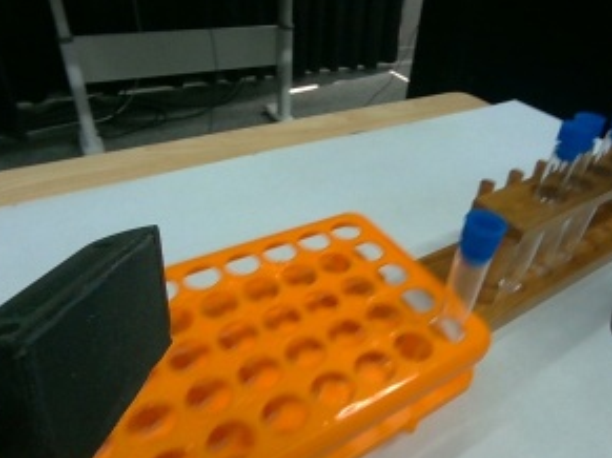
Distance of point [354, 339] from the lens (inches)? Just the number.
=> 8.4
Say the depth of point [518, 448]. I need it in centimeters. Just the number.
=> 22.0
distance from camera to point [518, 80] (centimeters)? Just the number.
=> 119.7
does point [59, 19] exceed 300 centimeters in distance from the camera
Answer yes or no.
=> no
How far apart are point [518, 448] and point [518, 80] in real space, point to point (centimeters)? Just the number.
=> 120.3
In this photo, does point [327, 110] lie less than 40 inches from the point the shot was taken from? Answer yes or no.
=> no
